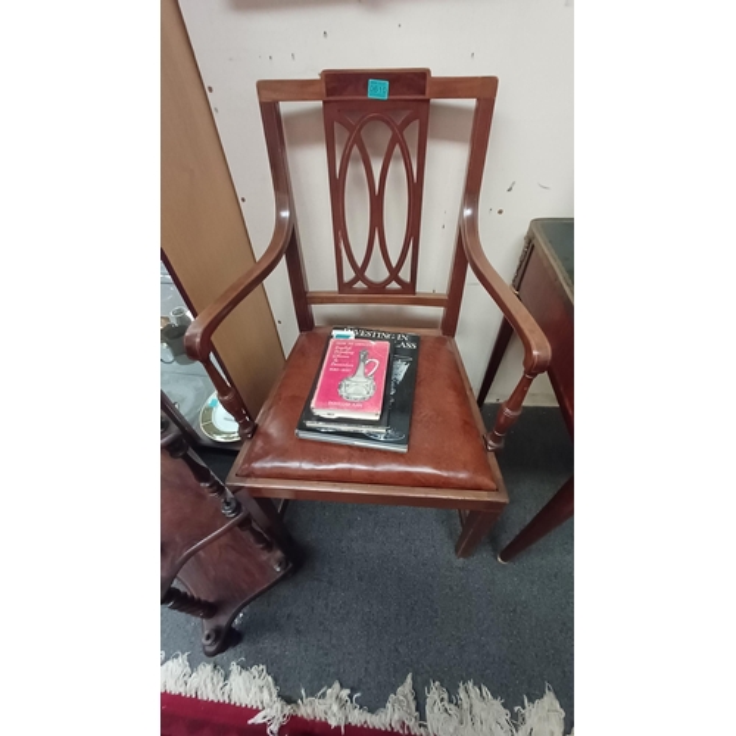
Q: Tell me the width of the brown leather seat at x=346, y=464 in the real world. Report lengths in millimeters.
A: approximately 416 millimeters
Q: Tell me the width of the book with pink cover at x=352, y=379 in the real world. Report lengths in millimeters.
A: approximately 137 millimeters
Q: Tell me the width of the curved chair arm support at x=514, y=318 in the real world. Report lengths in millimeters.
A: approximately 40 millimeters
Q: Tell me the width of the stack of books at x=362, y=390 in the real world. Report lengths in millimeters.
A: approximately 203 millimeters
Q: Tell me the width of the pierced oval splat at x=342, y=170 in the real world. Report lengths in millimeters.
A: approximately 187 millimeters
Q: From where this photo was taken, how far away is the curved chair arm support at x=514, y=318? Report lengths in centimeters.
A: approximately 70.8 centimeters
